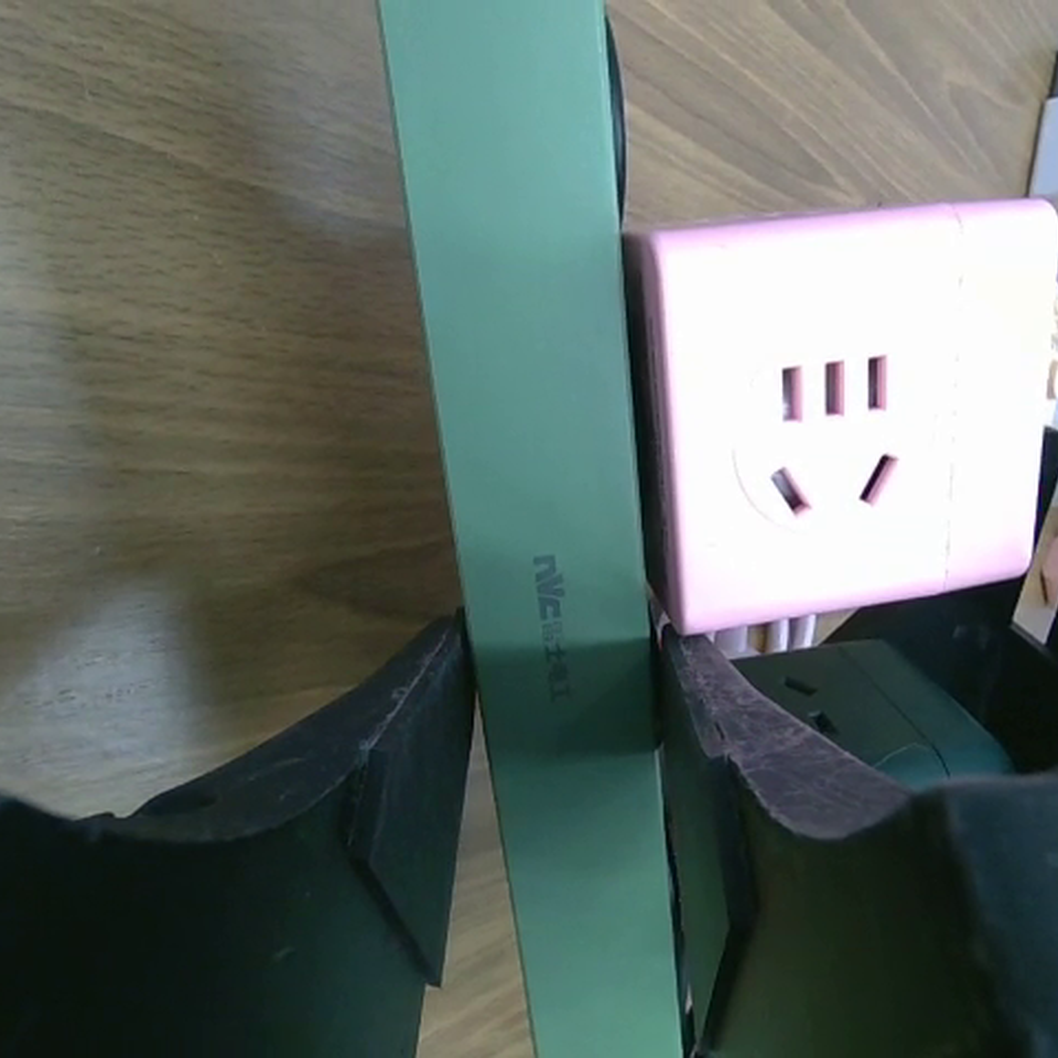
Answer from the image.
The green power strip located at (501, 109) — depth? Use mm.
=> That's 106 millimetres.
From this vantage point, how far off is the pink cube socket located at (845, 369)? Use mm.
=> Approximately 118 millimetres.
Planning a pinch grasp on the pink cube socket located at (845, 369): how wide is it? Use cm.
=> 5.9 centimetres, roughly.
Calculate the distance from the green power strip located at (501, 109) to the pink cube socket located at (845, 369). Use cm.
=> Approximately 5.6 centimetres.
